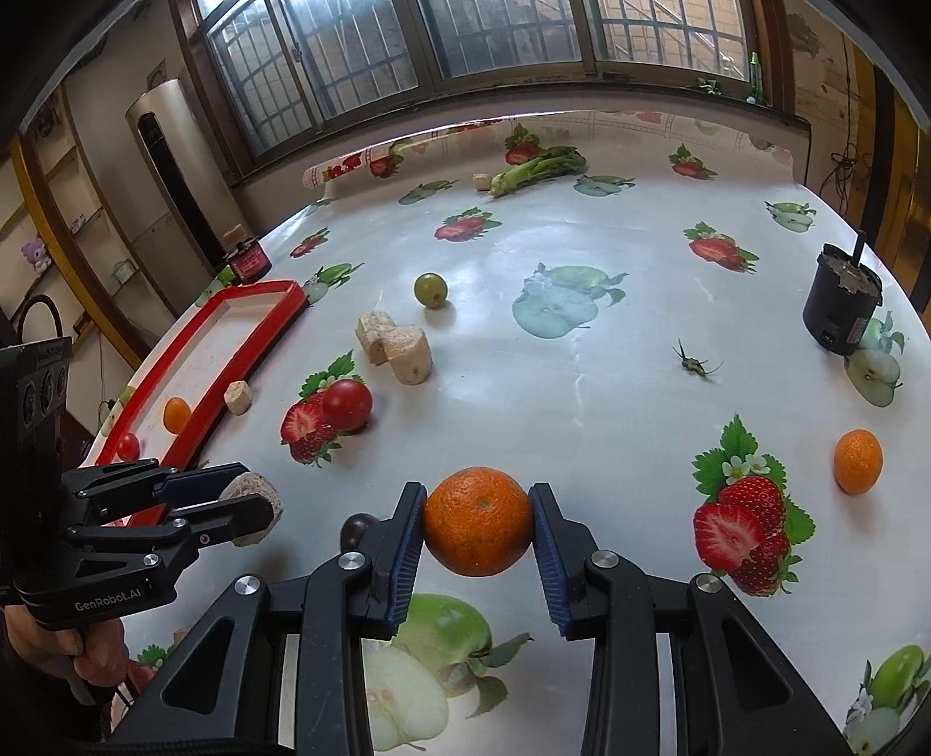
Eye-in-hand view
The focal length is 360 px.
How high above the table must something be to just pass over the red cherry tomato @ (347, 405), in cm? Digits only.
2.5
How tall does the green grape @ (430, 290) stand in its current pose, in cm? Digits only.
2.4
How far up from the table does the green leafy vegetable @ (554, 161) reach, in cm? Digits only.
3.6
